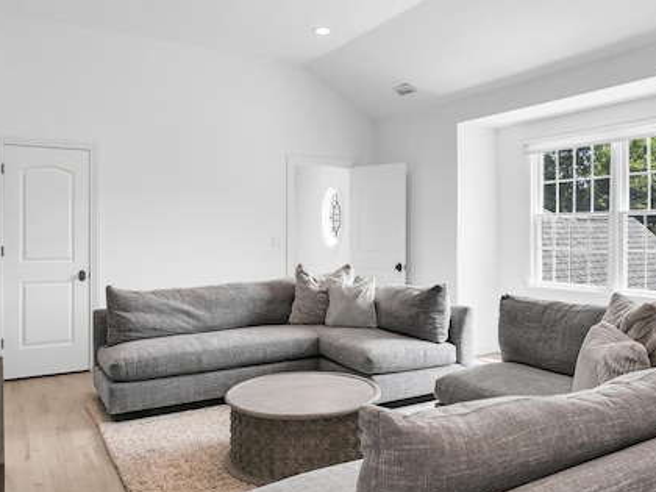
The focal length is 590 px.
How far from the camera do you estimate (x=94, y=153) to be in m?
5.28

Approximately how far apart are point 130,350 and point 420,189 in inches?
130

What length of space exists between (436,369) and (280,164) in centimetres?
302

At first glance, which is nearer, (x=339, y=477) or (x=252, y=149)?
(x=339, y=477)

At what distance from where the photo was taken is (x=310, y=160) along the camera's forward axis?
20.7ft

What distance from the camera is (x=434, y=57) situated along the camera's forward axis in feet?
16.4

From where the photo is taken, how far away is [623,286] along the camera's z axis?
4.57 meters

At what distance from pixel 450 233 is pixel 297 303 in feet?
5.74

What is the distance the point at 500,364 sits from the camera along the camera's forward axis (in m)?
3.14

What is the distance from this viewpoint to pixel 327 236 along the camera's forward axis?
263 inches

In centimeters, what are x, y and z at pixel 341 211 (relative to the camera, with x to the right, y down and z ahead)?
(16, -39, 668)

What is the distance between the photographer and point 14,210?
16.4 feet

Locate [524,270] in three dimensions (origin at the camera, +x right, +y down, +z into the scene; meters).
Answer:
(1.85, 0.24, 5.41)

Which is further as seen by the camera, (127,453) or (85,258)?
(85,258)

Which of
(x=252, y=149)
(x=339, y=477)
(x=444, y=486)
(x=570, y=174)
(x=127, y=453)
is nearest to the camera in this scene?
(x=444, y=486)

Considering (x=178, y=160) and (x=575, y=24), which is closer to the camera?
(x=575, y=24)

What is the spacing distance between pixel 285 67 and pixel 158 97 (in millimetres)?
1351

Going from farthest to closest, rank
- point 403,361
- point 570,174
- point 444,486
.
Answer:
point 570,174 → point 403,361 → point 444,486

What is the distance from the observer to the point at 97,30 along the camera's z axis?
5287 millimetres

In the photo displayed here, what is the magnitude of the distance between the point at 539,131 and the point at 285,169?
8.39 feet

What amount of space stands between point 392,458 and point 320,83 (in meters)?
5.69

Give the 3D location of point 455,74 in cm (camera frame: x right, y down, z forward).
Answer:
(113, -151, 510)

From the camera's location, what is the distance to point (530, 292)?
17.6ft
